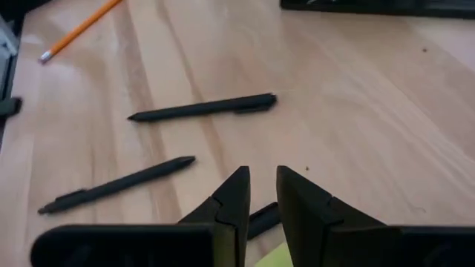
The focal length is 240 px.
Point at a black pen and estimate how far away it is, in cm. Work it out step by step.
Position in the image: (261, 219)
Edges: (257, 211), (267, 229)
Apparent size = sqrt((267 - 257)^2 + (229 - 211)^2) = 21 px
Actual size: about 1.3 cm
Distance from the camera = focal length * actual size / apparent size = 240 * 1.3 / 21 = 14.9 cm
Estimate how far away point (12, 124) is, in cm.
28.0
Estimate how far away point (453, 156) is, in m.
0.150
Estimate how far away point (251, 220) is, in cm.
16.2
